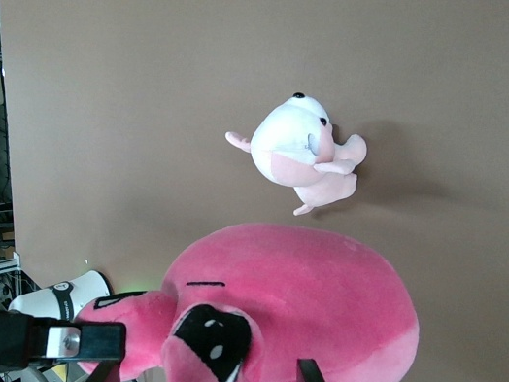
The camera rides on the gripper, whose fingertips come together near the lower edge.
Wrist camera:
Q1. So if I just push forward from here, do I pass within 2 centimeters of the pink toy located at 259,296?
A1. Nope.

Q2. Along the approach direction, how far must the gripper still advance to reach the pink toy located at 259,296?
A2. Roughly 60 millimeters ahead of the tips.

